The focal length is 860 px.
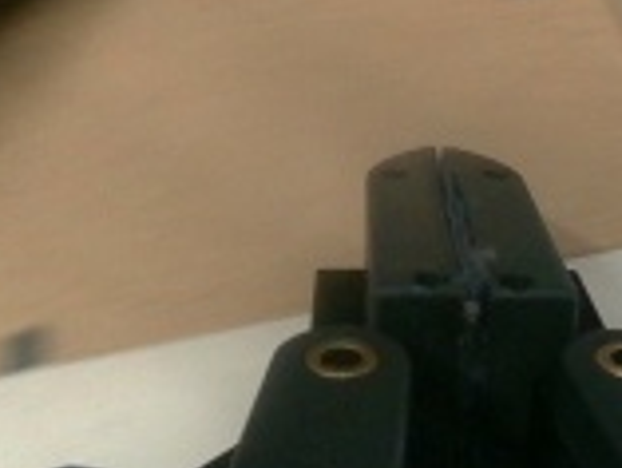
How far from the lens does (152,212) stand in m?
0.143

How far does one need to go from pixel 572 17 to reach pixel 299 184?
0.063 meters

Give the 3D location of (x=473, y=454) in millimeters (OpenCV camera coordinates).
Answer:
(15, 21, 82)

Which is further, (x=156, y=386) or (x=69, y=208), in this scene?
(x=69, y=208)

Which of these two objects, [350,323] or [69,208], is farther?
[69,208]

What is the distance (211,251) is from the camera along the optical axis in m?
0.135

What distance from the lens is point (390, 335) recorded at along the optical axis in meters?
0.080

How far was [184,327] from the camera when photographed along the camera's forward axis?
126 mm

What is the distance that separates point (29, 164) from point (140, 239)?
30mm

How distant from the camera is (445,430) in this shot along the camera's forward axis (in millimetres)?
82

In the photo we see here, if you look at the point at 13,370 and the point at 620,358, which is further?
the point at 13,370

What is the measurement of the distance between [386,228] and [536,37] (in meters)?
0.084

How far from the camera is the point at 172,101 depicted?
16.0 cm

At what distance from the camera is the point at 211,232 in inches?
5.45

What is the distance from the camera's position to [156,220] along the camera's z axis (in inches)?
5.58

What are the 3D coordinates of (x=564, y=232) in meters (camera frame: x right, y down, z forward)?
(0.042, 0.000, 0.139)

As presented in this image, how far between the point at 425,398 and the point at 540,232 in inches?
0.83
